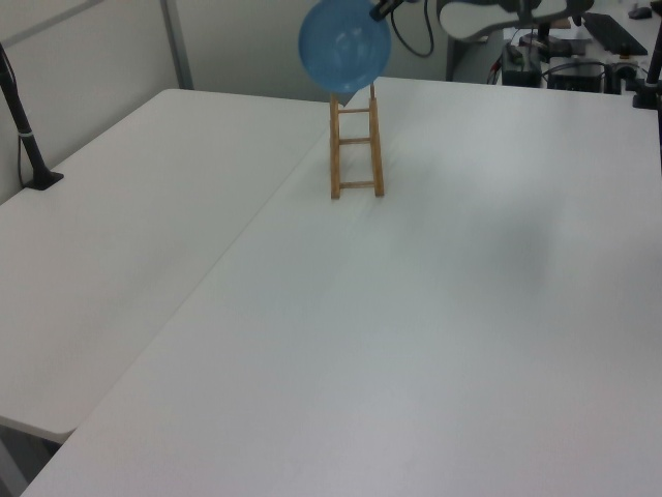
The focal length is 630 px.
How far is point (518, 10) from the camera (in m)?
0.991
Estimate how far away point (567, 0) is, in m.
0.945
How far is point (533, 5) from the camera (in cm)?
97.4
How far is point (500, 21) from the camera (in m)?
1.020
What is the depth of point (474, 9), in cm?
102.4
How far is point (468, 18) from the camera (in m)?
1.035
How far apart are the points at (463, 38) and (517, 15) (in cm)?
10.5
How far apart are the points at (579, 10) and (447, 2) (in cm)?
21.0
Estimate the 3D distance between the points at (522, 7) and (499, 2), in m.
0.039
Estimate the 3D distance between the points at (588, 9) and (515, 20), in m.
0.108
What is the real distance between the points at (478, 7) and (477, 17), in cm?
1.5
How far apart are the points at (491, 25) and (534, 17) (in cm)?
7.1
